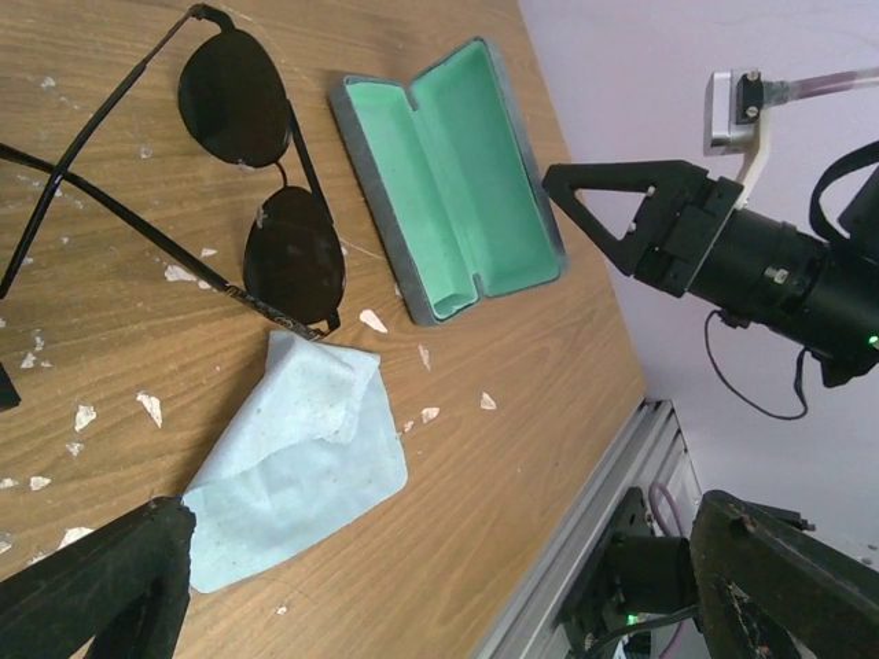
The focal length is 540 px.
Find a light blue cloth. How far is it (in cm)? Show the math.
Position in the image: (306, 456)
Opposite edges: (247, 577), (367, 354)
Size in pixels = sqrt((367 - 247)^2 + (577 - 354)^2) = 253 px
Actual size ≈ 12.5 cm
Distance = focal length * actual size / size in pixels = 540 * 12.5 / 253 = 26.7 cm
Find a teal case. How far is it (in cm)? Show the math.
Position in the image: (441, 154)
Opposite edges: (415, 79), (488, 295)
Size in pixels = sqrt((488 - 415)^2 + (295 - 79)^2) = 228 px
Actual size ≈ 15.5 cm
Distance = focal length * actual size / size in pixels = 540 * 15.5 / 228 = 36.7 cm
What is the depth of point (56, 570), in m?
0.067
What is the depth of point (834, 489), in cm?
63.2
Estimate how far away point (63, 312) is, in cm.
19.5
